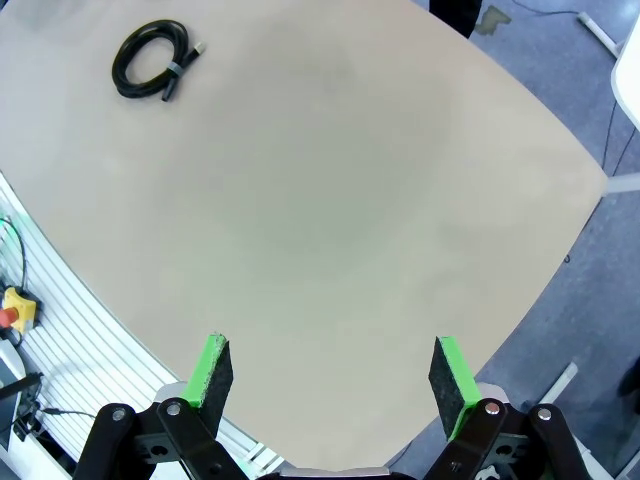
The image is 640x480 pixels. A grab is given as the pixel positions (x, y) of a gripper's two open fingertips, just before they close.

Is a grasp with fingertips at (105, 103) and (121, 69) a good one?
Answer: No

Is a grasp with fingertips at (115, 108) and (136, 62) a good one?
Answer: Yes

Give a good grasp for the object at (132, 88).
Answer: [[164, 47], [189, 21]]

